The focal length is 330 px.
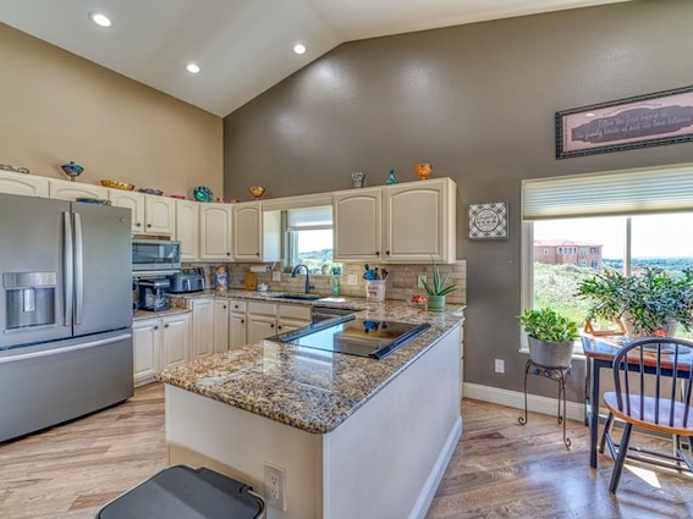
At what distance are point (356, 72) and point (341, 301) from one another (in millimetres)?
2563

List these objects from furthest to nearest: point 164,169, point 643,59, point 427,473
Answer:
point 164,169, point 643,59, point 427,473

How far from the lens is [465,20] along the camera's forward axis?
9.83 feet

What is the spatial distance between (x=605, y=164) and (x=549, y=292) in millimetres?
1123

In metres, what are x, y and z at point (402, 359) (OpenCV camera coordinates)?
(0.25, 0.44, 1.43)

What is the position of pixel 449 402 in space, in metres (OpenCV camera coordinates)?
(0.71, 0.98, 2.21)

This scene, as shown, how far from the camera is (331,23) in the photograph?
3.43 metres

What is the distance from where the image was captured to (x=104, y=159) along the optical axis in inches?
146

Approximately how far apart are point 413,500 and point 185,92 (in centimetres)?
485

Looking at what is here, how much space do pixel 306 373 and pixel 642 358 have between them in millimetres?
1844

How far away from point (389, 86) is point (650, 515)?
12.7ft

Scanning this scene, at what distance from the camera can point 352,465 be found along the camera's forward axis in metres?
1.09

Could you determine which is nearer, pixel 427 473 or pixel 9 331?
pixel 427 473

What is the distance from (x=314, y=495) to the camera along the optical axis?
3.18ft

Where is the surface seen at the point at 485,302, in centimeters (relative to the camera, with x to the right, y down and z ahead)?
(130, 40, 300)

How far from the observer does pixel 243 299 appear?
12.5ft

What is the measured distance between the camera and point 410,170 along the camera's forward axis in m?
3.35

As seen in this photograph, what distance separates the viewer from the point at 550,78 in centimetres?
269

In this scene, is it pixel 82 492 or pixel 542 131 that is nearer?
pixel 82 492

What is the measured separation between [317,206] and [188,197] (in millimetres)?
1922

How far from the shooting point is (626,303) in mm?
2092

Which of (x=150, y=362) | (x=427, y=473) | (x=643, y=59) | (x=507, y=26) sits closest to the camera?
(x=427, y=473)
